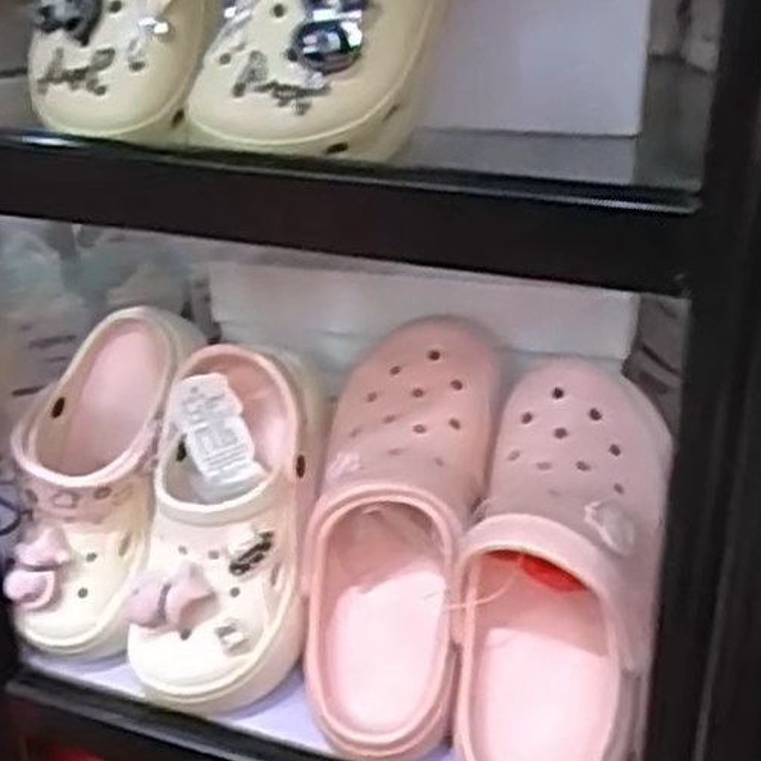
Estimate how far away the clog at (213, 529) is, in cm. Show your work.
Edge pixels: (245, 344), (203, 716)
Real span ≈ 23.0 cm
Span in pixels = √((245 - 203)² + (716 - 344)²) = 374 px
Focal length ≈ 1110 px
Depth = focal length · real span / span in pixels = 1110 · 23.0 / 374 = 68.3 cm
